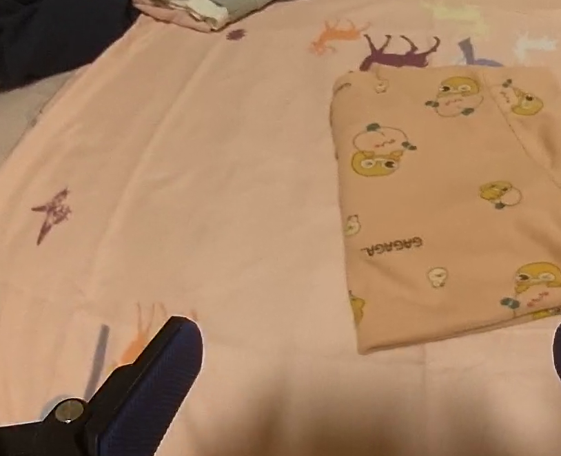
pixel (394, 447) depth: 19.3 centimetres
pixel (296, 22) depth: 43.7 centimetres
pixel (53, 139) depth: 40.4 centimetres
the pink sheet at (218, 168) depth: 32.7 centimetres
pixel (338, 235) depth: 27.1 centimetres
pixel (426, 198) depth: 24.3 centimetres
